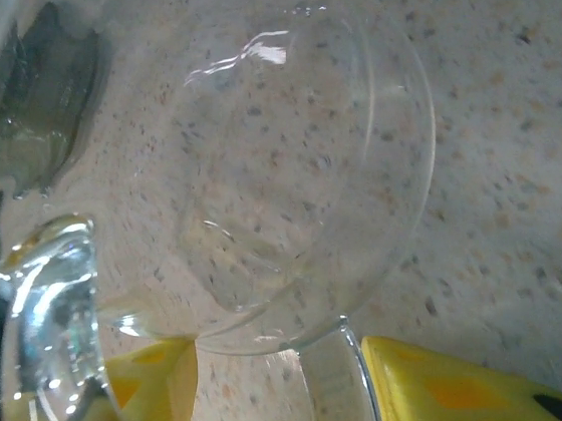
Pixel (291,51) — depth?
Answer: 13.1 centimetres
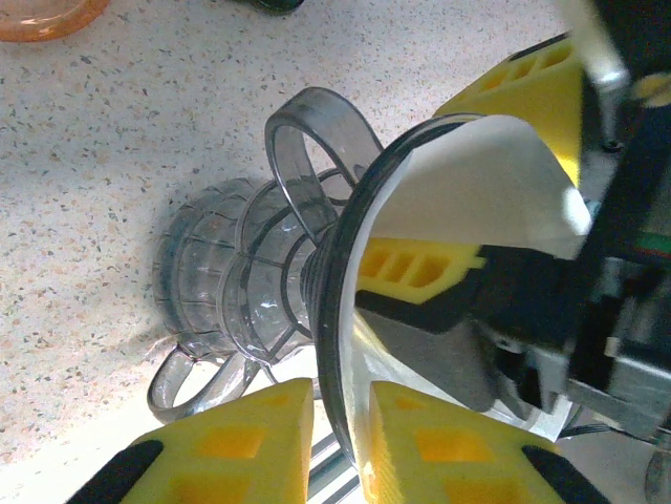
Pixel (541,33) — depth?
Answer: 43.4 centimetres
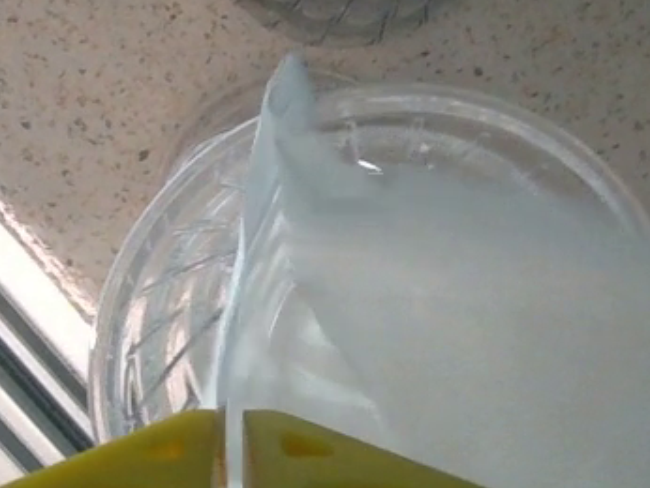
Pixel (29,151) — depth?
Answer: 27.8 centimetres
